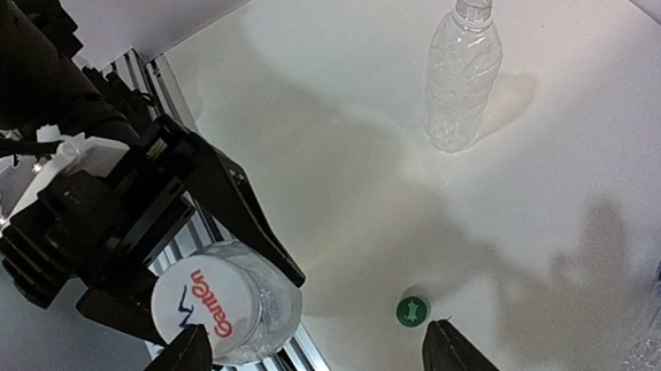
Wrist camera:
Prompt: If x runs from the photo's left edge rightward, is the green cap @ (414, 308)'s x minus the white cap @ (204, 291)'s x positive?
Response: Yes.

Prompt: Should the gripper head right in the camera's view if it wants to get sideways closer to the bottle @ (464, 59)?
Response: Yes.

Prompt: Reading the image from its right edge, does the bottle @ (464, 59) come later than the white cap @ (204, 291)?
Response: No.

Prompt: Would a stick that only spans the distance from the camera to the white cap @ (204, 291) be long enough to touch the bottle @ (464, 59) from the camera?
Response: No.

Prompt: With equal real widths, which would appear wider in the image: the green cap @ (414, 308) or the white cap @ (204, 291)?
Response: The white cap.

